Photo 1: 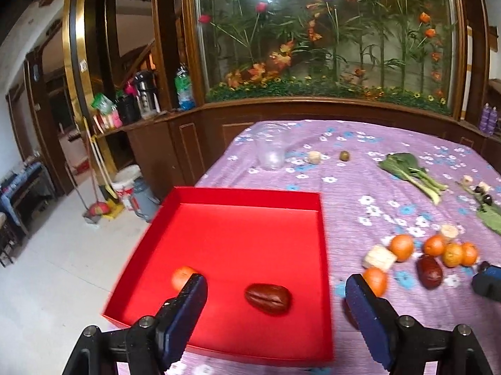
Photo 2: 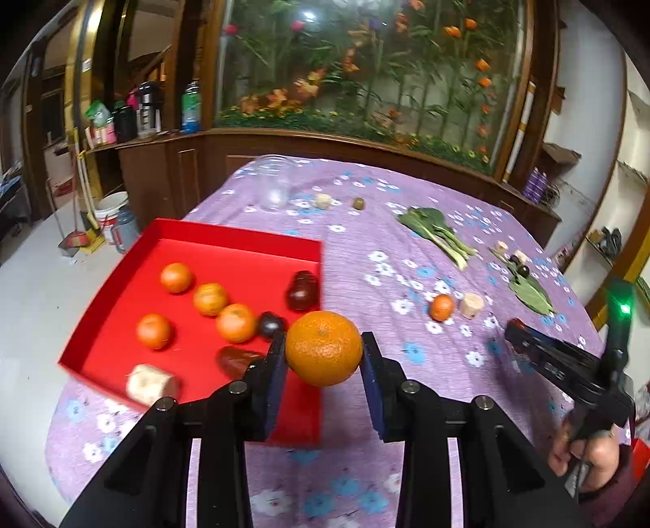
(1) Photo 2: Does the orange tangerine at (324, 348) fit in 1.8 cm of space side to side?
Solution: No
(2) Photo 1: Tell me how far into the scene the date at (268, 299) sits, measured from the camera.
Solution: 19.9 cm
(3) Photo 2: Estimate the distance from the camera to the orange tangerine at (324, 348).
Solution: 9.9 cm
